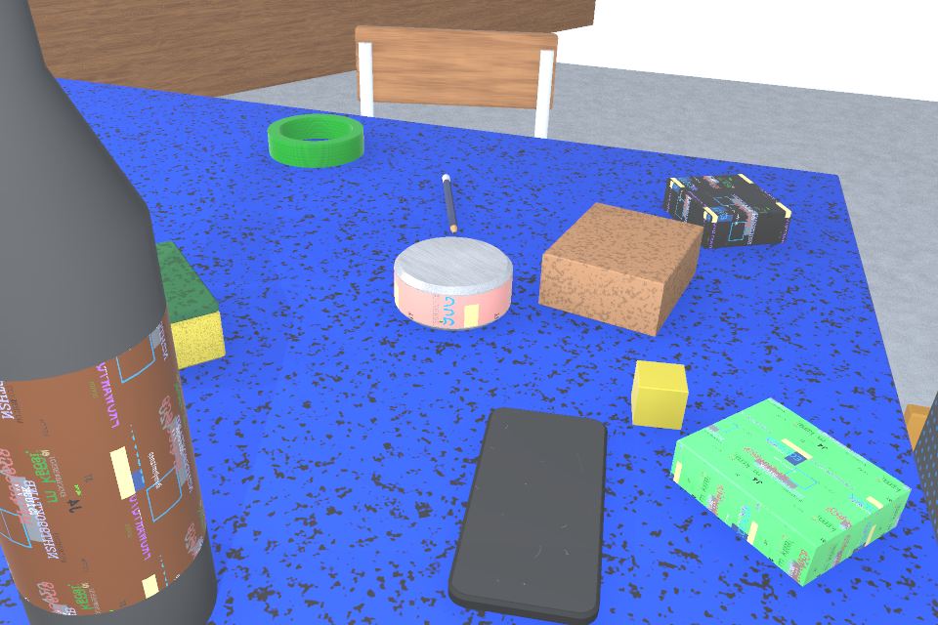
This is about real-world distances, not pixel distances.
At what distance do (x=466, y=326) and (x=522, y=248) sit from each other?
14.2cm

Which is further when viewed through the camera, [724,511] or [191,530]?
[724,511]

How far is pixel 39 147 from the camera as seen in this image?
244 millimetres

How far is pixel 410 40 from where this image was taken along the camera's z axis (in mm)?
1715

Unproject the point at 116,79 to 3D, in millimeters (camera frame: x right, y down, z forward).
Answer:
(-1588, -1051, 3727)

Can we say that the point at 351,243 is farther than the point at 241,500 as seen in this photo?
Yes

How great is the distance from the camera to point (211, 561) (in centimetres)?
36.6

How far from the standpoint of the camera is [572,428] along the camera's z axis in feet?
1.553

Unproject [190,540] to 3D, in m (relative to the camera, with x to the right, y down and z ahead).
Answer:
(-0.113, 0.093, 0.336)

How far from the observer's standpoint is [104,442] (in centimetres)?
28.3

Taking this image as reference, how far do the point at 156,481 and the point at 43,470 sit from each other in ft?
0.133

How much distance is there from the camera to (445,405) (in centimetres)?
50.1

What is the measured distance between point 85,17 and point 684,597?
386.0 cm

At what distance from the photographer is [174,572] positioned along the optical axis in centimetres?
33.1

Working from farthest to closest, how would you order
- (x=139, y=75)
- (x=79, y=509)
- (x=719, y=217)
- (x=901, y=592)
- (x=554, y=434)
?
1. (x=139, y=75)
2. (x=719, y=217)
3. (x=554, y=434)
4. (x=901, y=592)
5. (x=79, y=509)

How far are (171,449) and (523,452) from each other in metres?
0.203

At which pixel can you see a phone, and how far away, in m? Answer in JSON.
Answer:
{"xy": [534, 519], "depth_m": 0.411}

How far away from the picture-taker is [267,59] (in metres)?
4.194
